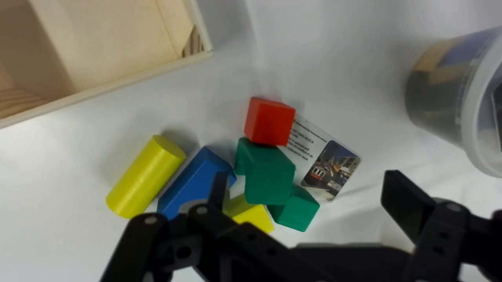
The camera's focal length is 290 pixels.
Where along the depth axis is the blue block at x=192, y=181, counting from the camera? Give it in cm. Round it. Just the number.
21
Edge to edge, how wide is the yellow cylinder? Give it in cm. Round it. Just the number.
3
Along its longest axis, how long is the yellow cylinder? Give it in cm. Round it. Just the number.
6
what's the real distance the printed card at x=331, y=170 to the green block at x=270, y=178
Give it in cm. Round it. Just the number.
10
